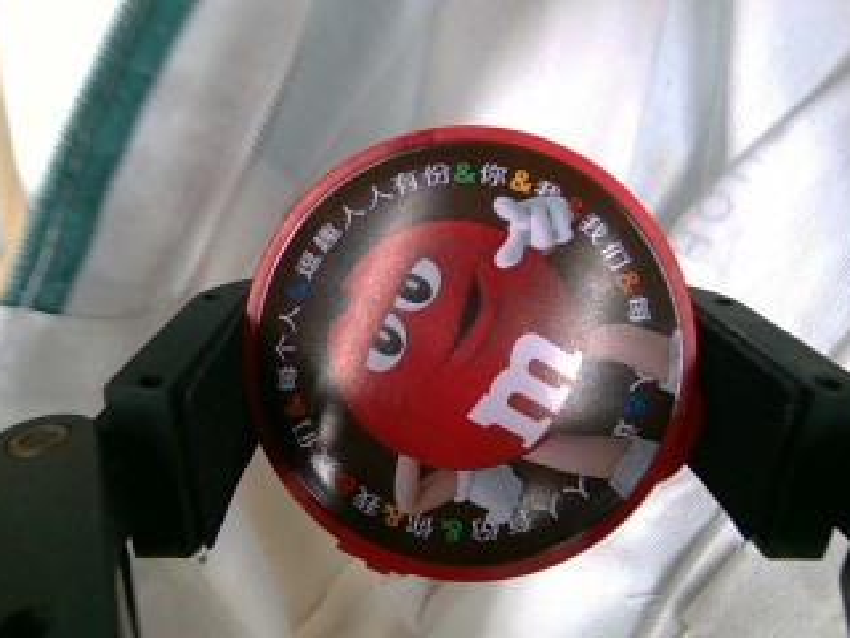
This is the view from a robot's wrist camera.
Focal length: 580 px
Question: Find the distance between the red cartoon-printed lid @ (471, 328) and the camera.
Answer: 7.4 centimeters

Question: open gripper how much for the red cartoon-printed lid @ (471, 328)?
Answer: 5.9 centimeters

